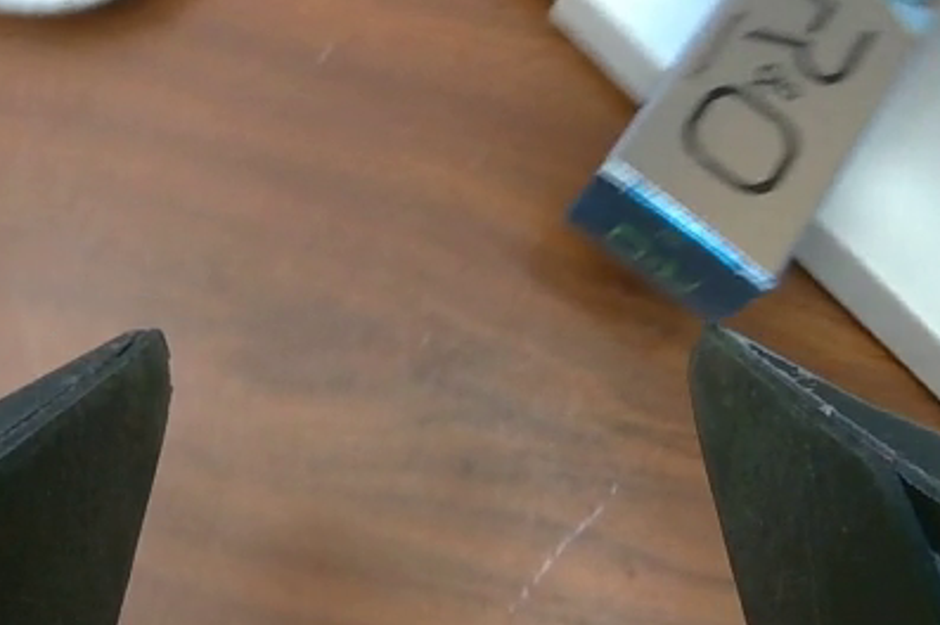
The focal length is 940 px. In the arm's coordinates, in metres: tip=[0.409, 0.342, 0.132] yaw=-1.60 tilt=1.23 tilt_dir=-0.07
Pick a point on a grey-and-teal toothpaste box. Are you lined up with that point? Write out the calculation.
Grey-and-teal toothpaste box: pixel (704, 197)
Going straight down, the gripper lands at: (390, 446)
Error right in the image ≈ 0.067 m
Error up in the image ≈ 0.047 m
Image right, in the arm's axes = (cos(yaw), sin(yaw)) = (cos(-1.60), sin(-1.60)) = (-0.029, -1.000)
Image up, in the arm's axes = (-sin(yaw), cos(yaw)) = (1.000, -0.029)
Move = error right * image right + error up * image up = 0.067 * (-0.029, -1.000) + 0.047 * (1.000, -0.029) = (0.045, -0.068) m
New position = tip + move = (0.409, 0.342) + (0.045, -0.068) = (0.454, 0.274) m
Distance to move = sqrt(0.045^2 + (-0.068)^2) = 0.082 m
Lined up (within 0.02 m)? 0.082 >= 0.02, so no
